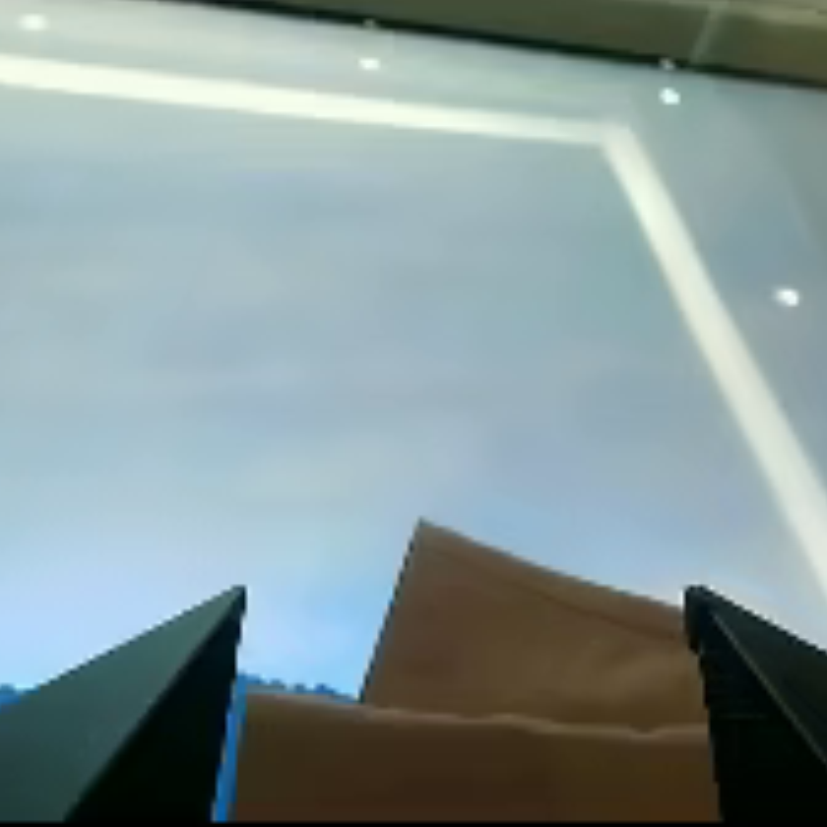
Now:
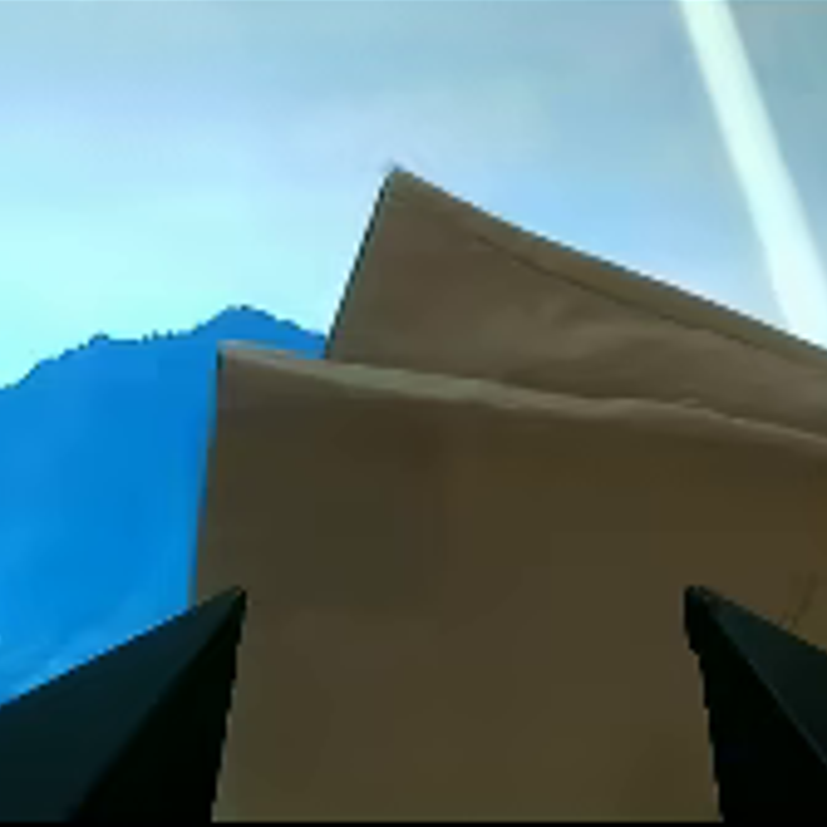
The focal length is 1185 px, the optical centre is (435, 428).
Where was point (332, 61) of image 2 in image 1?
[275, 396]
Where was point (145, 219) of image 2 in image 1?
[67, 548]
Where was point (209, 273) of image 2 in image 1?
[129, 599]
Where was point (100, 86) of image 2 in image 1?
[37, 426]
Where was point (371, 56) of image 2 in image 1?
[315, 390]
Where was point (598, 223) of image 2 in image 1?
[552, 537]
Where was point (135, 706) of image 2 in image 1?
on the gripper
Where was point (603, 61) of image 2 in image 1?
[554, 385]
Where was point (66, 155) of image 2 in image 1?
out of view
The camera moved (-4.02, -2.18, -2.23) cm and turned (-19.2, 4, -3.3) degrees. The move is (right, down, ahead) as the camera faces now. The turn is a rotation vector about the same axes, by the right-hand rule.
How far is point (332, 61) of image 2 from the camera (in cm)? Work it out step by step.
Same point in image 1: (275, 396)
Lens distortion: small
Corrected for the turn = (275, 396) rotated by (19.2, -4, 3.3) degrees = (189, -37)
Shift in x = 189 - 332 = -143 px
Pixels from centre = 189 - 435 = -246 px
Depth = (focal length * move right - pixels from centre * move ahead) / shift = (1185 * (-4.02) - (-246) * (-2.23)) / (-143) = (-4763.7 - 548.58) / (-143) = -5312.28 / (-143) = 37.1 cm
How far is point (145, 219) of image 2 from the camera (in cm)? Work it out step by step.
Same point in image 1: (67, 548)
Lens distortion: small
Corrected for the turn = (67, 548) rotated by (19.2, -4, 3.3) degrees = (-32, 118)
Shift in x = -32 - 145 = -177 px
Pixels from centre = -32 - 435 = -467 px
Depth = (focal length * move right - pixels from centre * move ahead) / shift = (1185 * (-4.02) - (-467) * (-2.23)) / (-177) = (-4763.7 - 1041.41) / (-177) = -5805.11 / (-177) = 32.8 cm
